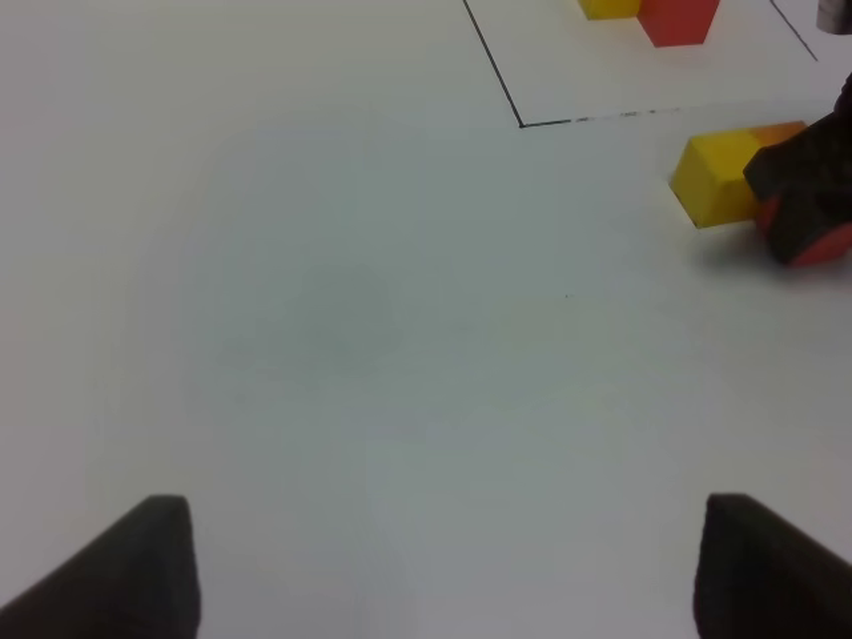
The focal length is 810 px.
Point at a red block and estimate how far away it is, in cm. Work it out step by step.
Position in the image: (672, 23)
Opposite edges: (642, 23), (711, 23)
Size in the image = 711 - 642 = 69 px
Real size ≈ 4.8 cm
Depth = focal length · real size / size in the image = 810 · 4.8 / 69 = 56.3 cm
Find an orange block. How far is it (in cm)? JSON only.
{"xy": [764, 132], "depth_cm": 48.2}
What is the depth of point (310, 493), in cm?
37.6
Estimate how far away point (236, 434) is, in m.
0.392
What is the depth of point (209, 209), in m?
0.478
